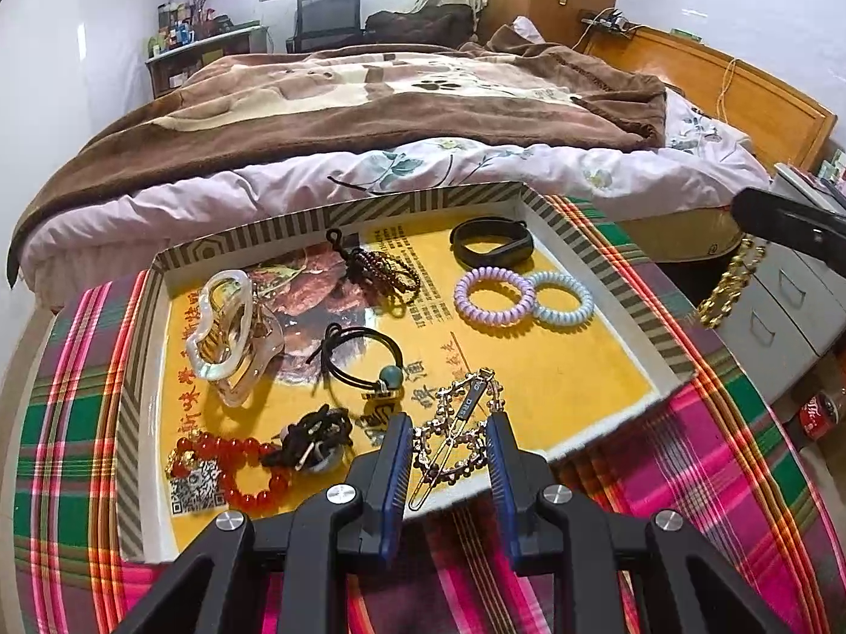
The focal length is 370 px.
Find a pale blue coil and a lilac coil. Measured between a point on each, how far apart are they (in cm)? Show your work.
Pale blue coil: pixel (547, 316), depth: about 24.4 cm
Lilac coil: pixel (480, 275), depth: about 26.1 cm
Difference in the image plane: about 5.3 cm
Depth difference = 26.1 - 24.4 = 1.7 cm
Straight-line distance = sqrt(difference in the image plane^2 + depth difference^2) = sqrt(5.3^2 + 1.7^2) = 5.6 cm
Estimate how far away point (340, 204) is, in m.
0.272
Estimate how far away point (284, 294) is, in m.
0.246
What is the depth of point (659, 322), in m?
0.214
